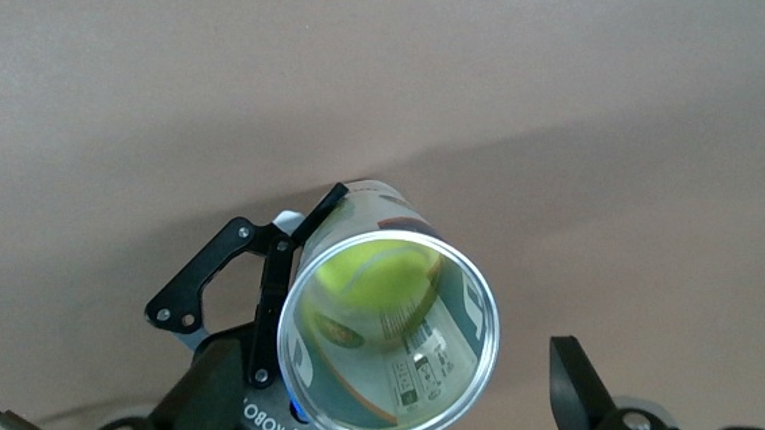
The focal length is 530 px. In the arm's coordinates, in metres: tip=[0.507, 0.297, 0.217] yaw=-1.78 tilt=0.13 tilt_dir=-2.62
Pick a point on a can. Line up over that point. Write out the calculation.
Can: pixel (391, 322)
Where the gripper would land: (386, 175)
Offset right in the picture ≈ -0.001 m
Offset up in the picture ≈ -0.042 m
Picture right, in the arm's axes = (cos(yaw), sin(yaw)) = (cos(-1.78), sin(-1.78)) = (-0.208, -0.978)
Picture up, in the arm's axes = (-sin(yaw), cos(yaw)) = (0.978, -0.208)
Move = offset right · picture right + offset up · picture up = -0.001 · (-0.208, -0.978) + (-0.042) · (0.978, -0.208) = (-0.041, 0.010) m
Goal = tip + move = (0.507, 0.297) + (-0.041, 0.010) = (0.466, 0.307) m
Distance to move = √((-0.041)² + 0.010²) = 0.042 m
Lined up before moving (within 0.02 m)? 0.042 ≥ 0.02, so no
